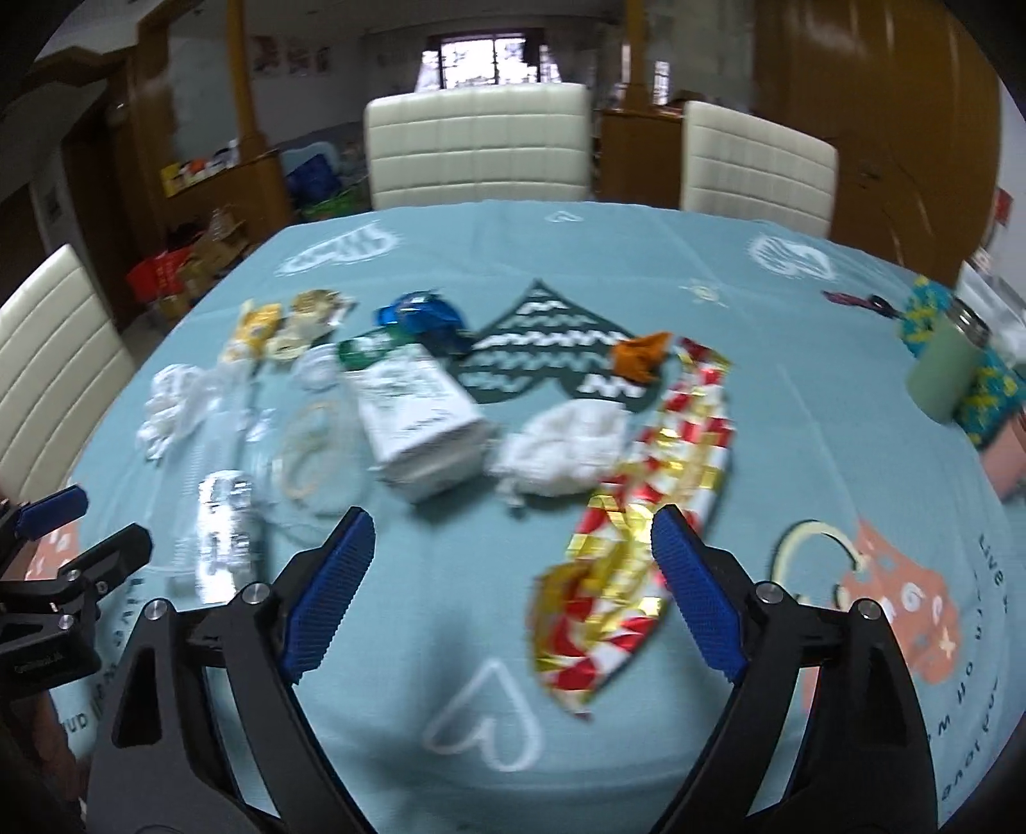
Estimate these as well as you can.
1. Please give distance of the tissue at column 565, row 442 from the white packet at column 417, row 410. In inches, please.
2.8 inches
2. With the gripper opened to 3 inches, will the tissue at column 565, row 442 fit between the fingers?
yes
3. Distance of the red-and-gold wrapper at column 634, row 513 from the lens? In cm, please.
16.9 centimeters
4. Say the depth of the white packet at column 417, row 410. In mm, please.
184 millimeters
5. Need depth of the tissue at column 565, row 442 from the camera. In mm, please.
183 millimeters
